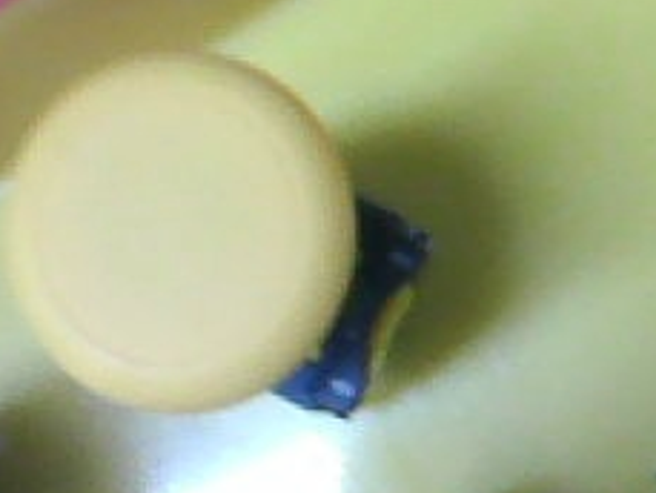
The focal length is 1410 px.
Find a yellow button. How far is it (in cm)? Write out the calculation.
Location: (179, 193)
Edges: (181, 55), (181, 408)
Size in pixels = 408 − 55 = 353 px
True size ≈ 3.7 cm
Depth = focal length × true size ÷ size in pixels = 1410 × 3.7 ÷ 353 = 14.8 cm
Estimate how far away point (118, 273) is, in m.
0.148
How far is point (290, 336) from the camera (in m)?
0.145
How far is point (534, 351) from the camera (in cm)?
21.6
